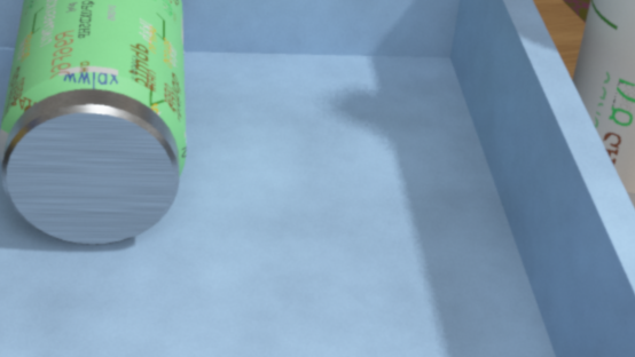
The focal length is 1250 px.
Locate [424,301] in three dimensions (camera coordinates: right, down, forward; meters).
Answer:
(0.042, 0.048, 0.490)

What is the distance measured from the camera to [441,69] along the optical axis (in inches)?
25.00

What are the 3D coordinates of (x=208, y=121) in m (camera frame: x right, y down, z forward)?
(-0.050, -0.026, 0.579)

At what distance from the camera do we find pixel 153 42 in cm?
50.8

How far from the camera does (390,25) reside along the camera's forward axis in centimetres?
63.0

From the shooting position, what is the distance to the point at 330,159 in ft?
1.85

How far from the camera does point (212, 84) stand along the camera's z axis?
0.61 m

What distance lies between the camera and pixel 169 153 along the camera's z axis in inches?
18.64

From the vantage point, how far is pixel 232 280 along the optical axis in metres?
0.49

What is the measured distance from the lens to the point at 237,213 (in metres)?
0.53

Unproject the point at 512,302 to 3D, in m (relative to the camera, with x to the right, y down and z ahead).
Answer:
(0.077, 0.049, 0.494)

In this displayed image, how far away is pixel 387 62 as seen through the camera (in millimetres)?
636
